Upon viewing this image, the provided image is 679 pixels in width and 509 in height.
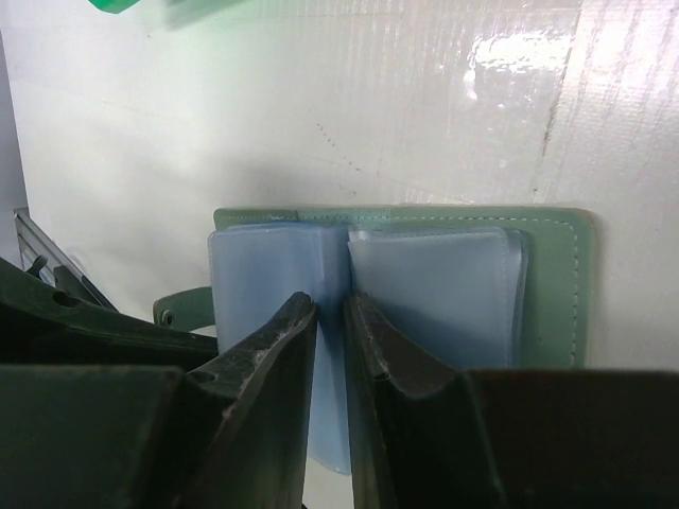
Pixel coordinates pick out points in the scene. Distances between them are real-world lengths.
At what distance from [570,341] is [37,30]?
17.71 inches

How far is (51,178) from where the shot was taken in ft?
1.29

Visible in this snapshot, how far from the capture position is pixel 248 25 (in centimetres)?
16.4

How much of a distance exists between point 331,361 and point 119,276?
23.0 centimetres

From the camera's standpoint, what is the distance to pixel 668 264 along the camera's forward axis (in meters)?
0.09

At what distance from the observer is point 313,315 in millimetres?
121

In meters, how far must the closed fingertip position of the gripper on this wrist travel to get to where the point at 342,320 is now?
0.009

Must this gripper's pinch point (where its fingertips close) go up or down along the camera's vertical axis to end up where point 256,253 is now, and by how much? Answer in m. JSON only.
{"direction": "up", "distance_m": 0.020}

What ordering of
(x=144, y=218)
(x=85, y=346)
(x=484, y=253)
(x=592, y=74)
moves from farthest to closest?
1. (x=144, y=218)
2. (x=85, y=346)
3. (x=484, y=253)
4. (x=592, y=74)

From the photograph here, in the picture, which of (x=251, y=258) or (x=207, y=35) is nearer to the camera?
(x=251, y=258)

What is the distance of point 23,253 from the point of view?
53.4 centimetres

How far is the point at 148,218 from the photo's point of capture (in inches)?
10.10

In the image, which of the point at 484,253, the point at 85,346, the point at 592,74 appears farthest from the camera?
the point at 85,346

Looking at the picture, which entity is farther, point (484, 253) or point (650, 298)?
point (484, 253)

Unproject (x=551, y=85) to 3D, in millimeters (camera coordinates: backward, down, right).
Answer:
(-98, -42, 51)

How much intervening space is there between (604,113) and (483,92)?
0.097ft

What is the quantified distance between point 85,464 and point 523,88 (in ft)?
0.37

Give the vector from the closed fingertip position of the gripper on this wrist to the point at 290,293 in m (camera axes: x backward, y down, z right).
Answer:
(-0.001, -0.006, -0.015)

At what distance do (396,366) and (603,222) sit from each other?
62 mm

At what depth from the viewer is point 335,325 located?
144 mm

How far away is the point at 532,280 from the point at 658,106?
48 mm

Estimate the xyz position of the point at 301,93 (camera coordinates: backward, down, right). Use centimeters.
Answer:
(-15.2, -6.1, -1.4)

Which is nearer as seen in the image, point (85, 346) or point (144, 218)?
point (85, 346)

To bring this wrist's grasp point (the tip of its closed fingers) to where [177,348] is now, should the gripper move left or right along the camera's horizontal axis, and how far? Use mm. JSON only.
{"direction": "left", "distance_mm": 58}

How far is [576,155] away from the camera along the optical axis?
0.320 ft

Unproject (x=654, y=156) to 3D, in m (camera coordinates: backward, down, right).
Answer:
(-0.088, -0.022, 0.068)

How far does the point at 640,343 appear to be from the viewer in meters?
0.10
